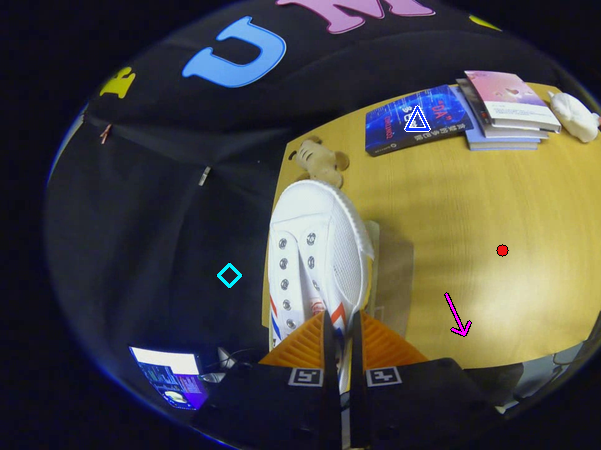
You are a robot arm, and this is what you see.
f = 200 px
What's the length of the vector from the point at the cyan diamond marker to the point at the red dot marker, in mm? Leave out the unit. 1021
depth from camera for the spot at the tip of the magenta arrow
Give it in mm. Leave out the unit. 211
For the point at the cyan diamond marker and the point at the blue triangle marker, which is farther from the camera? point at the cyan diamond marker
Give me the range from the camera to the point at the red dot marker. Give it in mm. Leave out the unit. 208
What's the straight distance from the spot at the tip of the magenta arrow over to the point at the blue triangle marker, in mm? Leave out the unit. 507
